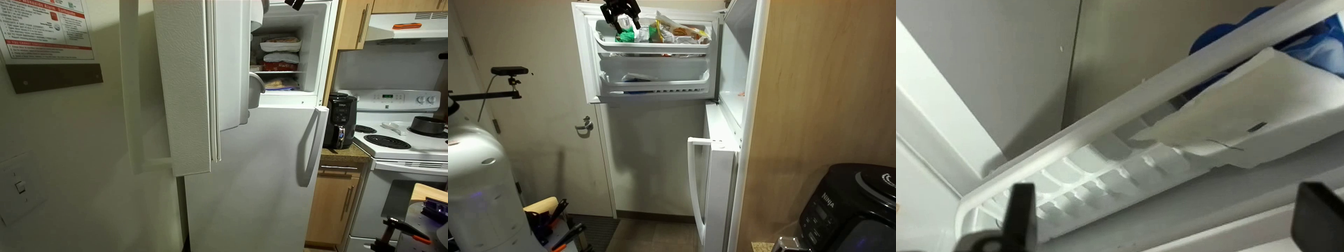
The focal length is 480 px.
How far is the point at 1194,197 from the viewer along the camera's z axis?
0.52 metres

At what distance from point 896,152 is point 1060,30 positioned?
54.0 cm

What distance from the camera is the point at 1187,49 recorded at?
1.09 meters

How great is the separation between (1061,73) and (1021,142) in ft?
0.93

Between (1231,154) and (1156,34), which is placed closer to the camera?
(1231,154)

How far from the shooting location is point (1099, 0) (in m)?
1.33

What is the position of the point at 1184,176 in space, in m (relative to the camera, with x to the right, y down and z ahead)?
(0.069, 0.054, 0.518)

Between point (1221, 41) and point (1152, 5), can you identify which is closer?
point (1221, 41)

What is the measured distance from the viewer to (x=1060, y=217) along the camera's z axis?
0.59 metres

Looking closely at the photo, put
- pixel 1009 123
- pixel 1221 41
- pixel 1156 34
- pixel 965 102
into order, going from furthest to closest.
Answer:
pixel 1156 34, pixel 1009 123, pixel 965 102, pixel 1221 41

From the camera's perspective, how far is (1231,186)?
0.50 meters

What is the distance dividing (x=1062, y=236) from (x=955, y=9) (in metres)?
0.34

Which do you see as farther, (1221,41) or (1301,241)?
(1221,41)

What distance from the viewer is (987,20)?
2.405 feet

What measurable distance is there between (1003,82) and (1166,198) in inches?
13.63

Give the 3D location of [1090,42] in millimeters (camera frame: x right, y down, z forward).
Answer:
(-77, -208, 1214)

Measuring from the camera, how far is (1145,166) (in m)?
0.51

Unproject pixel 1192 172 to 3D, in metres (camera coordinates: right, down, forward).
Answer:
(0.075, 0.049, 0.511)

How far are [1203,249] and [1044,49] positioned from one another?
2.347 feet

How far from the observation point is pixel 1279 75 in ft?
1.10

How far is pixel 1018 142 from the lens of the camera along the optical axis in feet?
2.48

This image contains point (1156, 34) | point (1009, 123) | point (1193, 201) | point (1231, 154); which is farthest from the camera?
point (1156, 34)

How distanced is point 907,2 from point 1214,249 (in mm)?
455
